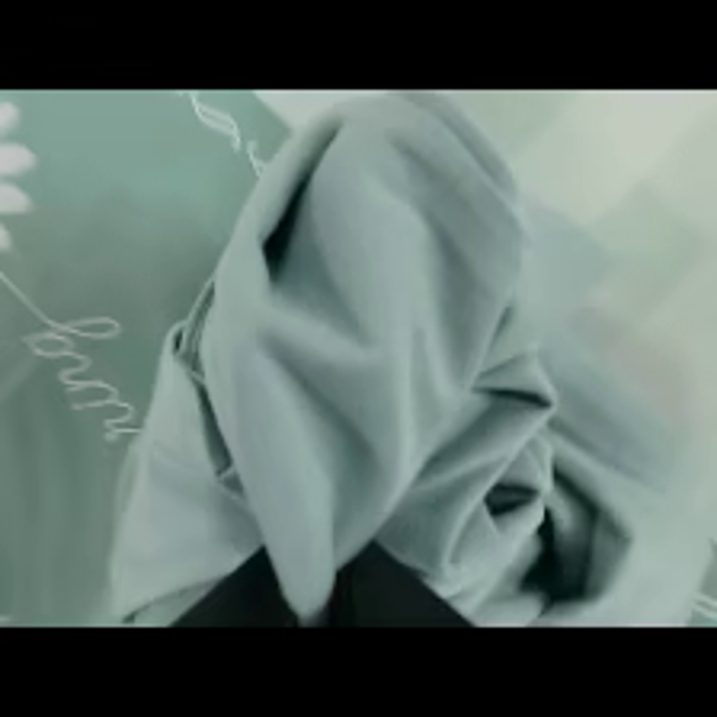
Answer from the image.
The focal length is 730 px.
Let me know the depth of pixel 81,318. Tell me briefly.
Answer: 312 mm from the camera.
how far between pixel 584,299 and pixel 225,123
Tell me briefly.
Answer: Around 157 mm, point to point.
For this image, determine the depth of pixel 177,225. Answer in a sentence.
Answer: Its depth is about 302 mm.
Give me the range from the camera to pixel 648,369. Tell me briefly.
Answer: Roughly 279 mm from the viewpoint.
